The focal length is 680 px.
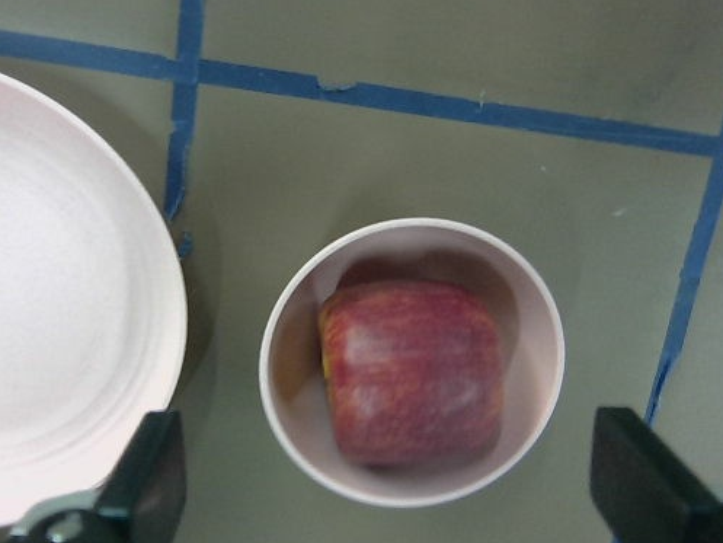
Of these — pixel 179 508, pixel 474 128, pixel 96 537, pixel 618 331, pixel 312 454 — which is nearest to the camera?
pixel 96 537

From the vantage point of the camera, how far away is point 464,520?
34.3cm

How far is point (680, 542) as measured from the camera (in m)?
0.110

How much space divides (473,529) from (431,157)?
0.187m

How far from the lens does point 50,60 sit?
0.266 m

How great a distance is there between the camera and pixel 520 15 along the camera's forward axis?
28.6 centimetres

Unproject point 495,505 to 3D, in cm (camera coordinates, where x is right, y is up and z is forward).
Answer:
(6.7, -11.7, 34.3)

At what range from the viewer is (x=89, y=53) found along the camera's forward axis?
267mm

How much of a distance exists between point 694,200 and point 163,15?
0.246 m

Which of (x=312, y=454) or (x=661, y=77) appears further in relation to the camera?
(x=661, y=77)

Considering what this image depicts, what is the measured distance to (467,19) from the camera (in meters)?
0.284

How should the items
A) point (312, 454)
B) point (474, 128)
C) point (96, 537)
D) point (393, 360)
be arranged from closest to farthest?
1. point (96, 537)
2. point (393, 360)
3. point (312, 454)
4. point (474, 128)

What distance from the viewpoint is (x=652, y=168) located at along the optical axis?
0.310 meters

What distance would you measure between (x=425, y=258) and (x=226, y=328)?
0.308ft

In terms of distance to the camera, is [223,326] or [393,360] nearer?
[393,360]

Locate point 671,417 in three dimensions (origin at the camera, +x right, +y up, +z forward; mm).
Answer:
(153, -72, 344)

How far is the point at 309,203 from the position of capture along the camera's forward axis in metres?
0.294

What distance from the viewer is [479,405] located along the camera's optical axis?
0.252 m

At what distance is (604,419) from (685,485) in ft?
0.091

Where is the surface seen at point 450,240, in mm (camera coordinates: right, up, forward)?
(35, 12, 274)

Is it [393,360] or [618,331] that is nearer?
[393,360]

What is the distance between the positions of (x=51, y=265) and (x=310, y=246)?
109 mm

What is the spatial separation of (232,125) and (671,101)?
0.630 feet
